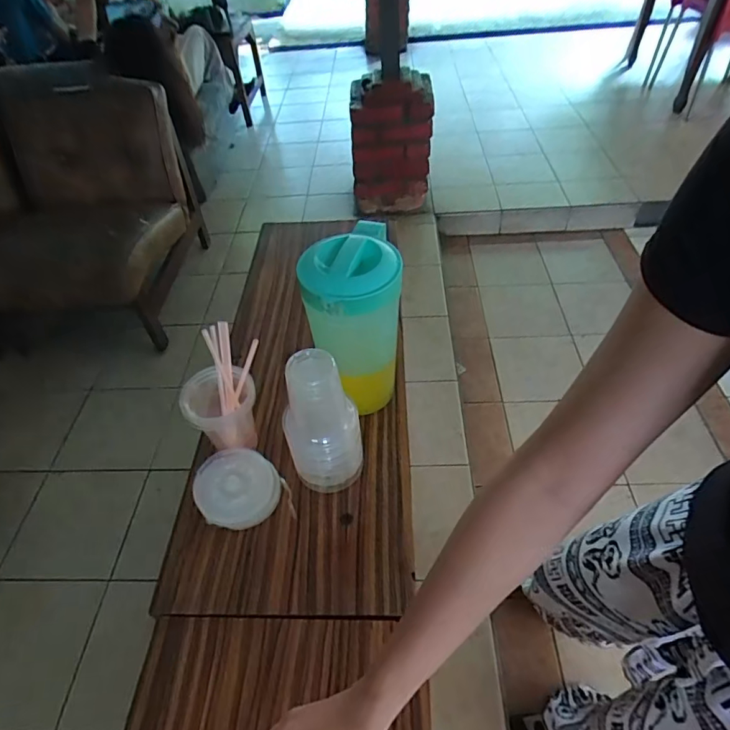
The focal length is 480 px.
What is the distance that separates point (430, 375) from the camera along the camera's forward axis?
5.289 ft

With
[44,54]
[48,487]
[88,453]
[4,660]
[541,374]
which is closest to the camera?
[4,660]

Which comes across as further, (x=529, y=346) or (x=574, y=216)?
(x=574, y=216)

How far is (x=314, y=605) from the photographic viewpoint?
0.528 metres

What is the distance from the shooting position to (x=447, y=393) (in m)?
1.433

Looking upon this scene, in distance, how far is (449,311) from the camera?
5.606ft

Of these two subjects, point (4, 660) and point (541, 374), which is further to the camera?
point (541, 374)

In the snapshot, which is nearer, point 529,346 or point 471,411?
point 471,411

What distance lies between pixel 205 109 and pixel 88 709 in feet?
7.046

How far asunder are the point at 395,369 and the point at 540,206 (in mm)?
1745

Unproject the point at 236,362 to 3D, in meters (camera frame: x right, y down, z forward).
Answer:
(-0.206, -0.004, 0.768)

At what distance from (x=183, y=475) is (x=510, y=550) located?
1119 mm

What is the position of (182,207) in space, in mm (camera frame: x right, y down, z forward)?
(-633, -547, 1657)

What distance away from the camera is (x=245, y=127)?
2.547 metres

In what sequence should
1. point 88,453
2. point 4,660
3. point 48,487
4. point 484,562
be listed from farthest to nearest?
point 88,453 → point 48,487 → point 4,660 → point 484,562

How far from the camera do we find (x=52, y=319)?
1.464 m

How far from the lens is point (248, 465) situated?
604mm

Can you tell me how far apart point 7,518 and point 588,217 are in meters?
2.310

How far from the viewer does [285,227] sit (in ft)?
3.436

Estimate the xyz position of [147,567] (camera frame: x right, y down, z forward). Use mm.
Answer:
(-523, 487, 1149)

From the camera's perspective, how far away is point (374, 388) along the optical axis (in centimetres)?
65.3

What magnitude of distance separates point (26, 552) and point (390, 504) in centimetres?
105.2

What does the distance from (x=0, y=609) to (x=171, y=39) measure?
2122mm
